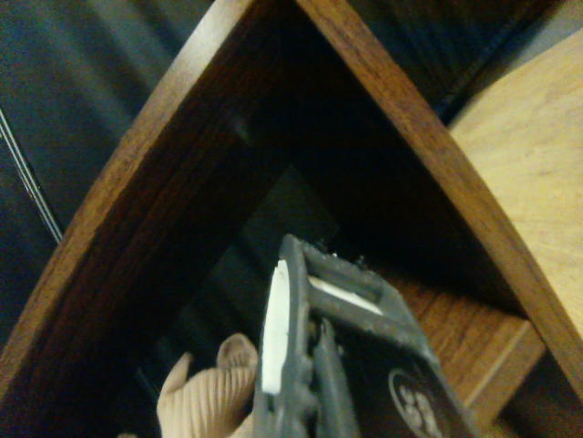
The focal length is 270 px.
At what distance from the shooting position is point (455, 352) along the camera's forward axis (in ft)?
0.366

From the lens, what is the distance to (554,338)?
9.2 centimetres

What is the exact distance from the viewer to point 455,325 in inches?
4.75

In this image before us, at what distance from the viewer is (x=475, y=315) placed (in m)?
0.116

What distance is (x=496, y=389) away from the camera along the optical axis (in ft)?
0.306

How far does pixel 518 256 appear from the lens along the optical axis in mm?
91

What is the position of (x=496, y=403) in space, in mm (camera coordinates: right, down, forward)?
(77, 74, 93)

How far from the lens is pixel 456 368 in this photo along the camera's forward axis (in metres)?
0.106

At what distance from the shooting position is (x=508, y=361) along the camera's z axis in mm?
94

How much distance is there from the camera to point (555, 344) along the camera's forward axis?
92 millimetres
